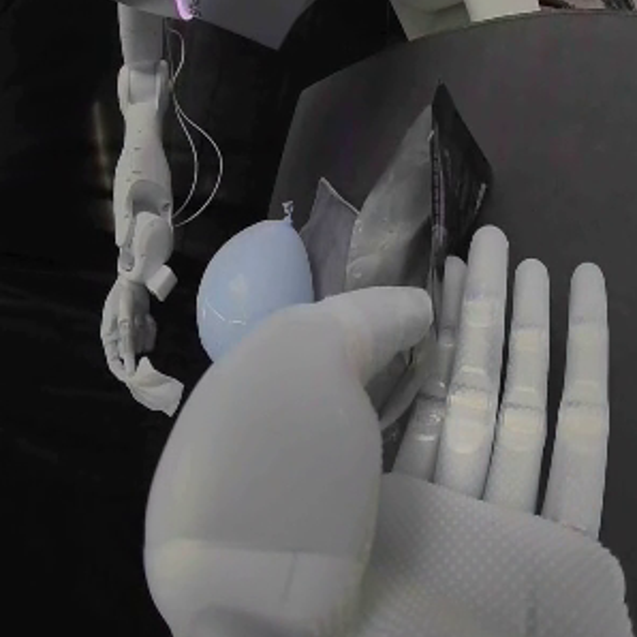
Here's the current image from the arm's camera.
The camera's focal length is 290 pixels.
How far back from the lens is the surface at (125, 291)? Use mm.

403mm

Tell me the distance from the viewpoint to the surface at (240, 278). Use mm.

340mm

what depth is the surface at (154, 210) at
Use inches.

17.7in

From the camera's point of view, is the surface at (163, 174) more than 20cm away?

yes

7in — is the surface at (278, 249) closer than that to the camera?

no

